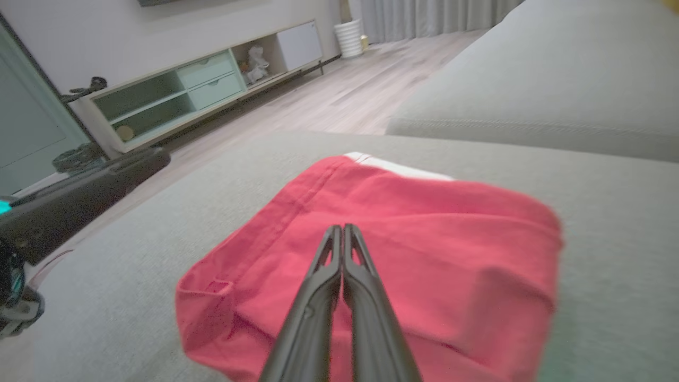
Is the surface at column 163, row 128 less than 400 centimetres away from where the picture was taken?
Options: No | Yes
Yes

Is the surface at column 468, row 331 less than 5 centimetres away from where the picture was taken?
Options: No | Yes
No

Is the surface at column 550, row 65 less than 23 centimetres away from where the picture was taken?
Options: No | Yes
No

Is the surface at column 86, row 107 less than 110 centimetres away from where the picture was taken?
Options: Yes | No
No

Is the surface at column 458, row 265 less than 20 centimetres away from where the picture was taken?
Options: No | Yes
Yes

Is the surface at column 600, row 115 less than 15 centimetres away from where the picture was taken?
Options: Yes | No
No

